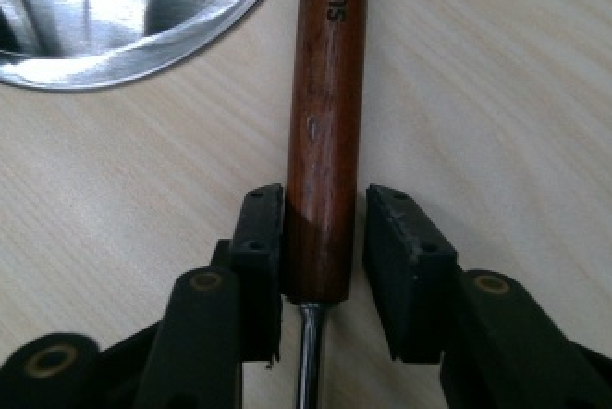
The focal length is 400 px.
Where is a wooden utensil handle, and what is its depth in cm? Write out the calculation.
Pixel: (324, 139)
Opposite edges: (288, 184), (356, 188)
Apparent size = √((356 − 288)² + (188 − 184)²) = 68 px
Physical size ≈ 1.5 cm
Depth = focal length × physical size / apparent size = 400 × 1.5 / 68 = 8.8 cm
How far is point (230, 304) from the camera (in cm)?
6.2
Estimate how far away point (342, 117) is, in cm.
8.7
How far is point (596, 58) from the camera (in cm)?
11.5
